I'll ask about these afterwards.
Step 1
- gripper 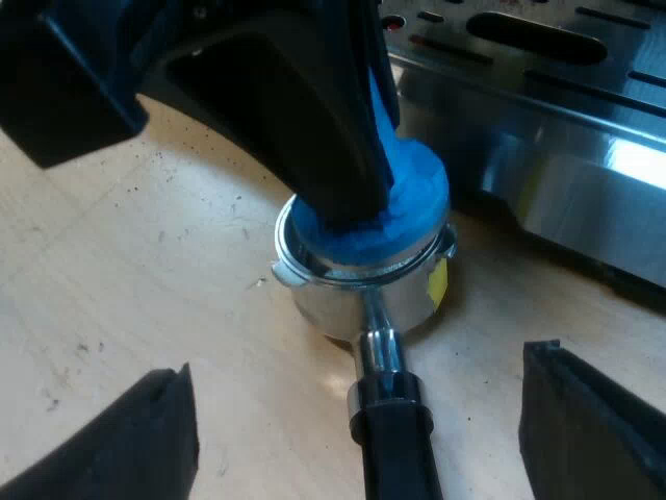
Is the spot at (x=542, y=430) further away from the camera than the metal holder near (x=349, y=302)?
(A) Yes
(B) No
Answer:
(B) No
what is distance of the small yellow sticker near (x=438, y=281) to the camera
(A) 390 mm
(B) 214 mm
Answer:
(B) 214 mm
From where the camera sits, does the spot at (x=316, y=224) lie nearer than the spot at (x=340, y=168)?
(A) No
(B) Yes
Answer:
(A) No
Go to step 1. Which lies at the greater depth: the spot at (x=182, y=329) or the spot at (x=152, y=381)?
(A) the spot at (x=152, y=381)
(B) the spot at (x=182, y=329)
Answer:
(B) the spot at (x=182, y=329)
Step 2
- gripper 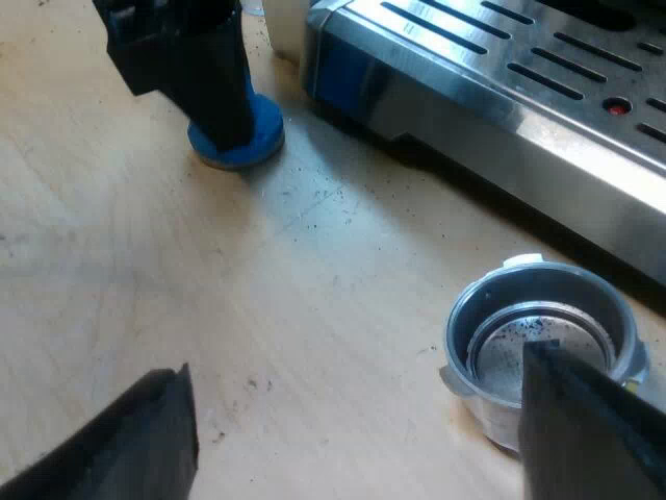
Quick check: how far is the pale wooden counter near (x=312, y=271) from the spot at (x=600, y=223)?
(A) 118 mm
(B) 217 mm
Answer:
(A) 118 mm
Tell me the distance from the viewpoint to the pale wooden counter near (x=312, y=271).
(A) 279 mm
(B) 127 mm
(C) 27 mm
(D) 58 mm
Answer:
(A) 279 mm
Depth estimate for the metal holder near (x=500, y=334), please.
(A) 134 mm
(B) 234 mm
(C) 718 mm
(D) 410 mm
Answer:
(B) 234 mm
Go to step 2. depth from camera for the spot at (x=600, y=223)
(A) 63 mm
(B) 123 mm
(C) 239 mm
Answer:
(C) 239 mm
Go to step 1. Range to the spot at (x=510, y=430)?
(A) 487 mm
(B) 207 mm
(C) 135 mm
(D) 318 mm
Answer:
(B) 207 mm
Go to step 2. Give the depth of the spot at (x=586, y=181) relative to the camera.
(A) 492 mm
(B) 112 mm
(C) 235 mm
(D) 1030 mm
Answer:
(C) 235 mm
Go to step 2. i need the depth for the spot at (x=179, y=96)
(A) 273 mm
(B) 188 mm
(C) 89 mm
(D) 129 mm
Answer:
(A) 273 mm
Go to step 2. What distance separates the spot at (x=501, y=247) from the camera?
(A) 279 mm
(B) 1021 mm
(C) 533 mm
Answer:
(A) 279 mm
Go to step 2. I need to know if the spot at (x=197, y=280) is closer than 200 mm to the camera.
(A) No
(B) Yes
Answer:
(A) No
